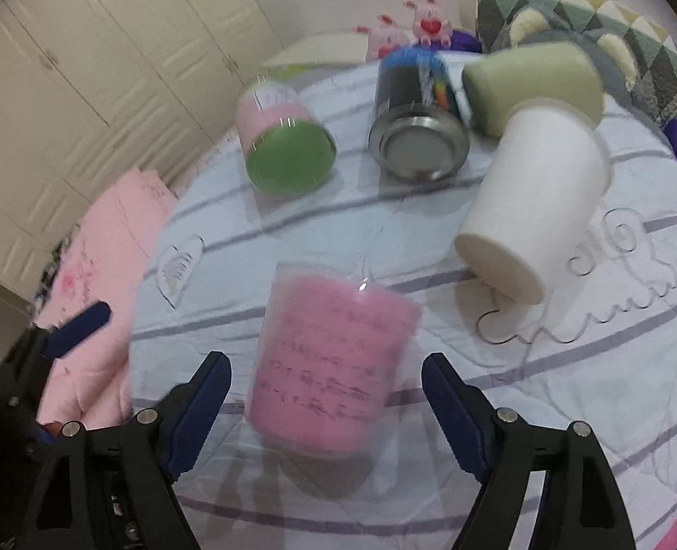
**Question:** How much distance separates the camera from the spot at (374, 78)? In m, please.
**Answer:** Approx. 0.299 metres.

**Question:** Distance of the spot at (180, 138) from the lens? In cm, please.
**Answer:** Approx. 148.0 centimetres.

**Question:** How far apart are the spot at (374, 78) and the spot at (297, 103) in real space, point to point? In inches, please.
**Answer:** Approx. 5.8 inches.

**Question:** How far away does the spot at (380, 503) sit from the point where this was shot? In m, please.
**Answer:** Approx. 0.114 metres.

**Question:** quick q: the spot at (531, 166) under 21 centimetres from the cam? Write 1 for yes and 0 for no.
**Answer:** 1

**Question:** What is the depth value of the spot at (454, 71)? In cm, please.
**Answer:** Approx. 25.5 centimetres.

